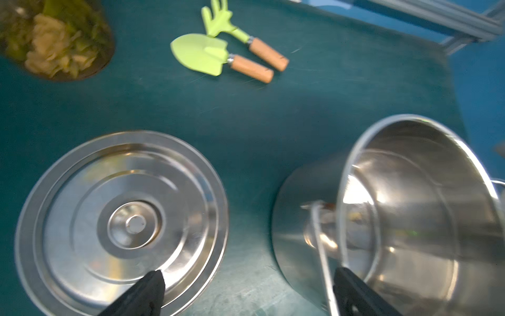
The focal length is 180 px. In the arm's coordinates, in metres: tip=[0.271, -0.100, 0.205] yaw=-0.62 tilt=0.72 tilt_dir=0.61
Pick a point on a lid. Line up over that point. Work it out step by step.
Lid: at (125, 212)
Going straight down, the gripper lands at: (215, 224)
Gap right in the picture ≈ -0.124 m
Gap up in the picture ≈ 0.019 m
Picture right, in the arm's axes = (cos(yaw), sin(yaw)) = (cos(-0.62), sin(-0.62)) = (0.814, -0.581)
Picture up, in the arm's axes = (-sin(yaw), cos(yaw)) = (0.581, 0.814)
Move = gap right · picture right + gap up · picture up = -0.124 · (0.814, -0.581) + 0.019 · (0.581, 0.814) = (-0.090, 0.088) m
New position = tip + move = (0.271, -0.100) + (-0.090, 0.088) = (0.181, -0.012) m
Length of the move = √((-0.090)² + 0.088²) = 0.126 m
Lined up already (within 0.02 m)? 0.126 ≥ 0.02, so no
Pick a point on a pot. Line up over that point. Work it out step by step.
Pot: at (402, 220)
Going straight down, the gripper lands at: (215, 224)
Gap right in the picture ≈ 0.326 m
Gap up in the picture ≈ 0.001 m
Picture right, in the arm's axes = (cos(yaw), sin(yaw)) = (cos(-0.62), sin(-0.62)) = (0.814, -0.581)
Picture up, in the arm's axes = (-sin(yaw), cos(yaw)) = (0.581, 0.814)
Move = gap right · picture right + gap up · picture up = 0.326 · (0.814, -0.581) + 0.001 · (0.581, 0.814) = (0.266, -0.189) m
New position = tip + move = (0.271, -0.100) + (0.266, -0.189) = (0.537, -0.289) m
Length of the move = √(0.266² + (-0.189)²) = 0.326 m
Lined up already (within 0.02 m)? 0.326 ≥ 0.02, so no
